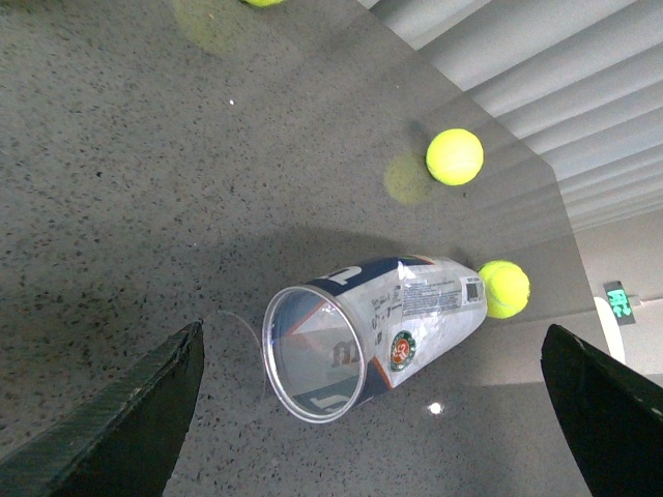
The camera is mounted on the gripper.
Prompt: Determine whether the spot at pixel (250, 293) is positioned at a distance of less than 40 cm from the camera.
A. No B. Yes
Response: B. Yes

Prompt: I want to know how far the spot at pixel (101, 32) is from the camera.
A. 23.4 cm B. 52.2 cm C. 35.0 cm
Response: A. 23.4 cm

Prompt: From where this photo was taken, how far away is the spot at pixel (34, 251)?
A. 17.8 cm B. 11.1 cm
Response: A. 17.8 cm

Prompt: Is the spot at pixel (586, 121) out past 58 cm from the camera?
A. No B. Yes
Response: B. Yes

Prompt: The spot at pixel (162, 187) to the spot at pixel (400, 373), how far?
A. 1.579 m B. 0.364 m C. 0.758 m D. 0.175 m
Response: D. 0.175 m

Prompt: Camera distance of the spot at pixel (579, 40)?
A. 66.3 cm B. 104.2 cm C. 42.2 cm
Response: A. 66.3 cm

